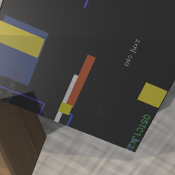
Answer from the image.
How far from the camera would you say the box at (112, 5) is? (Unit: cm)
That's 23.2 cm.
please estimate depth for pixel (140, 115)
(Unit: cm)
Around 25.9 cm.
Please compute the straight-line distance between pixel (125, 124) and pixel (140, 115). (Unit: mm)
I'd say 11 mm.
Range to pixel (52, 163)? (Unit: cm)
Pixel (52, 163) sits about 32.8 cm away.
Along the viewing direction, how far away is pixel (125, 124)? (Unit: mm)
About 264 mm.
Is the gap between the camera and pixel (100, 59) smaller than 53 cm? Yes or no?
Yes
